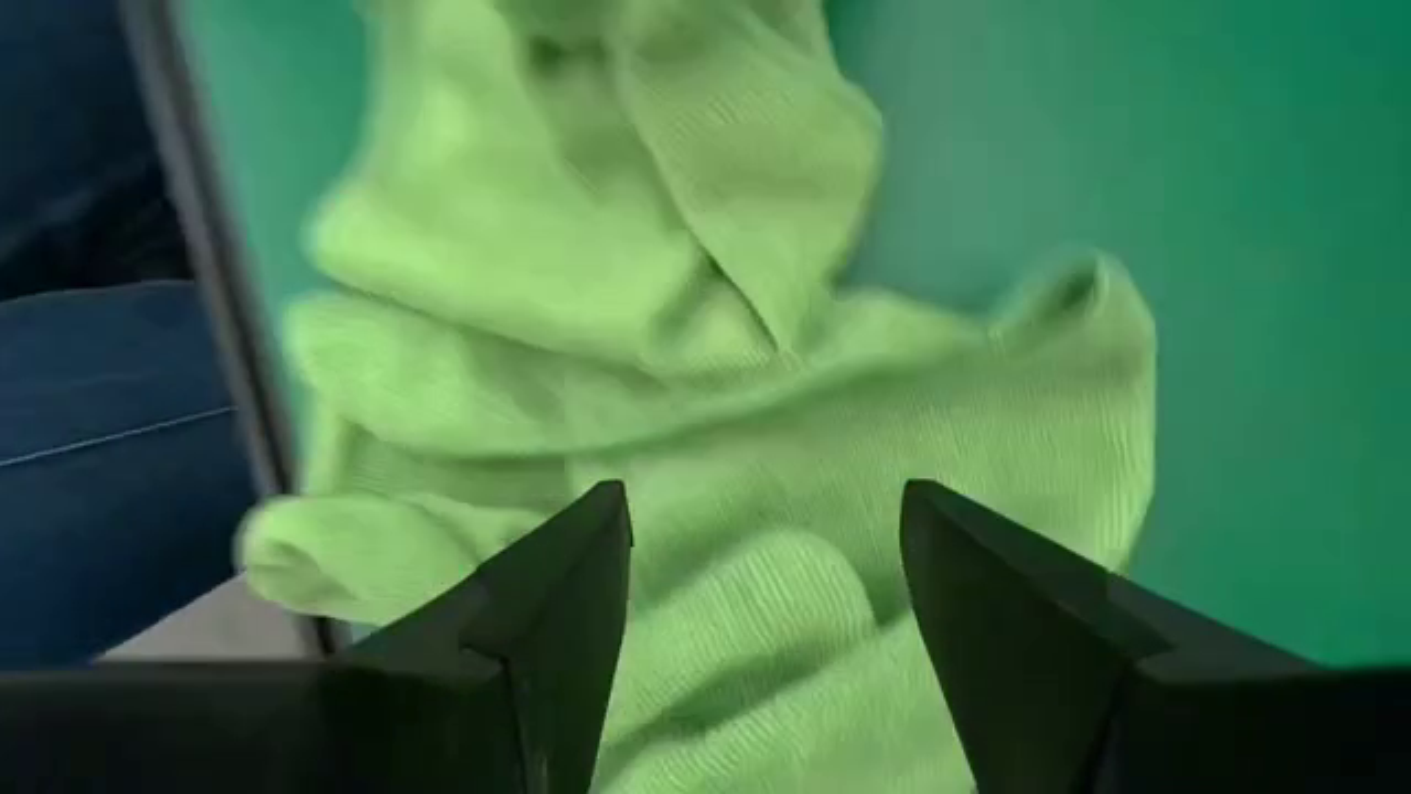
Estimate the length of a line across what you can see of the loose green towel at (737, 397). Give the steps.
True size ≈ 21.6 cm
Opposite edges: (316, 397), (1154, 397)
Apparent size = 1154 − 316 = 838 px
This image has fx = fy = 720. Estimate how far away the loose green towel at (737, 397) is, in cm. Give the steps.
Distance = focal length × true size ÷ apparent size = 720 × 21.6 ÷ 838 = 18.6 cm
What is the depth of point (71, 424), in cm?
37.1
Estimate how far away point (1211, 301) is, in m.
0.18
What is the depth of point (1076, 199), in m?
0.19
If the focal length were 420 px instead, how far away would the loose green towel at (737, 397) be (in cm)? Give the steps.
Distance = focal length × true size ÷ apparent size = 420 × 21.6 ÷ 838 = 10.8 cm
